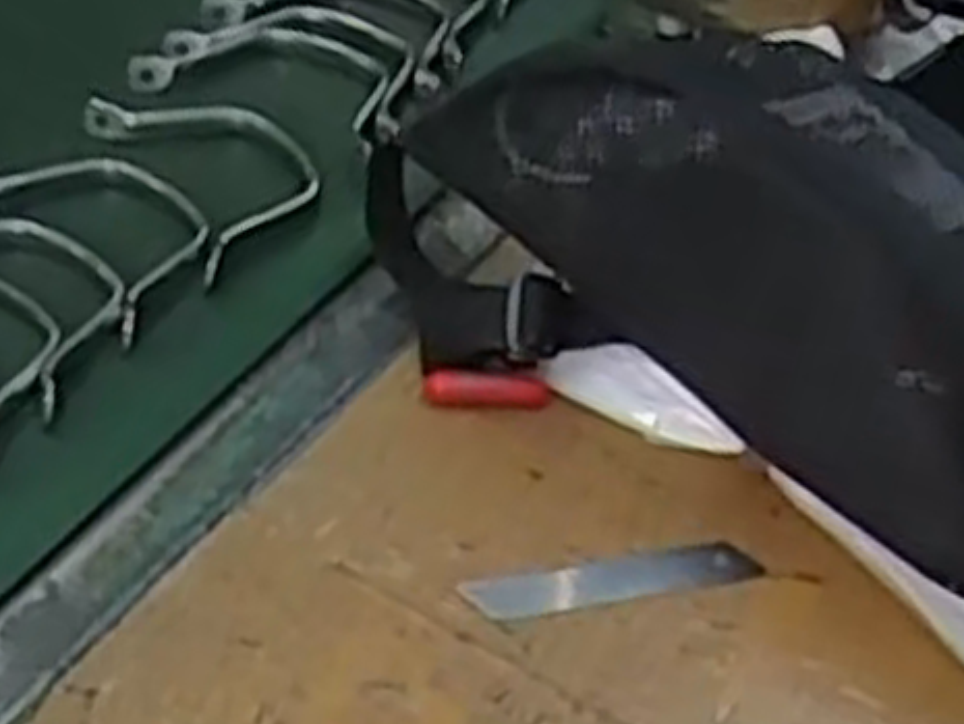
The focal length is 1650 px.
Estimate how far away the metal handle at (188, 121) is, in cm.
71.0
